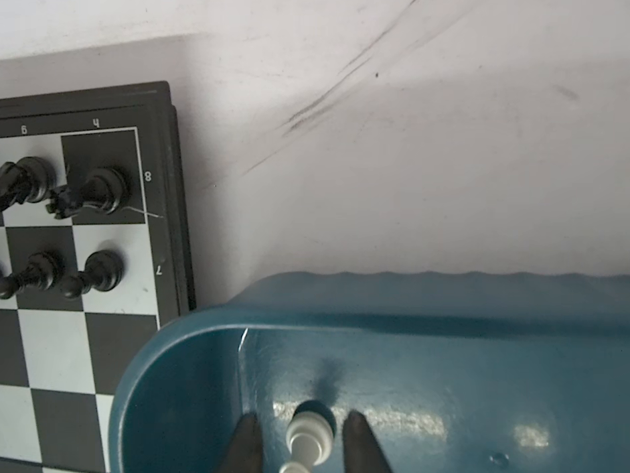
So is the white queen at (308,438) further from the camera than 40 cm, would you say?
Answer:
No
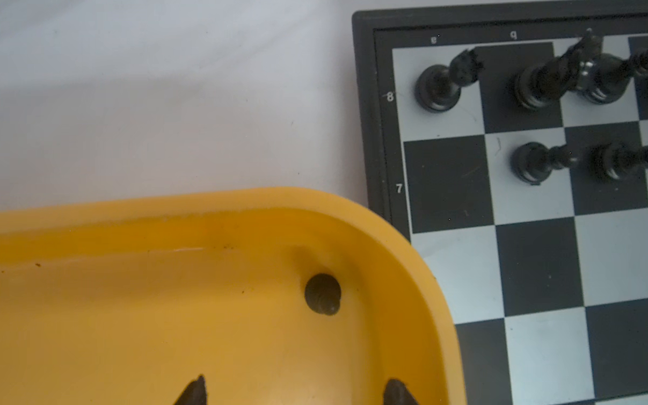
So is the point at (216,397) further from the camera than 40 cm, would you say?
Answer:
No
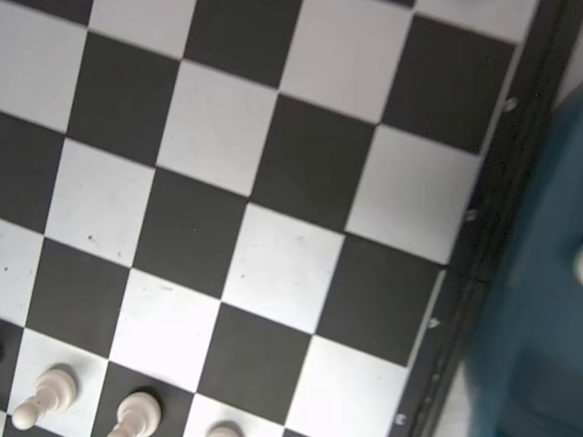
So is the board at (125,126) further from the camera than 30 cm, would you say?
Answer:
No
